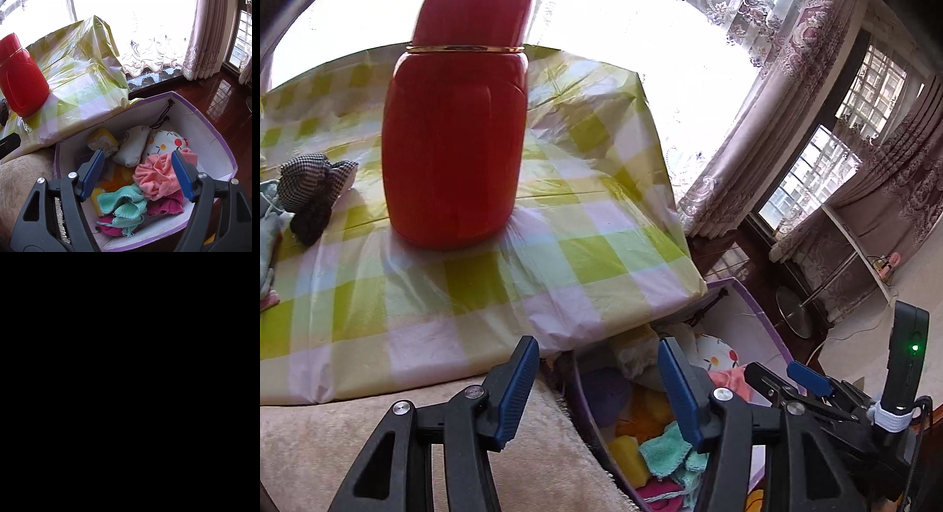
Input: Give me the depth of the pink cloth located at (156, 178).
Options: 130.6cm | 38.4cm | 20.9cm | 70.9cm
Output: 20.9cm
Input: Quick one: depth of the purple-rimmed box located at (222, 147)?
Options: 6.3cm | 31.5cm | 18.4cm | 10.8cm
Output: 18.4cm
Input: Which has the larger depth value, the spot at pixel (226, 107) or the spot at pixel (204, 128)?
Options: the spot at pixel (204, 128) | the spot at pixel (226, 107)
Output: the spot at pixel (226, 107)
Input: Give the depth of the spot at pixel (78, 89) relative to the camera.
Options: 19.1cm | 27.3cm
Output: 27.3cm
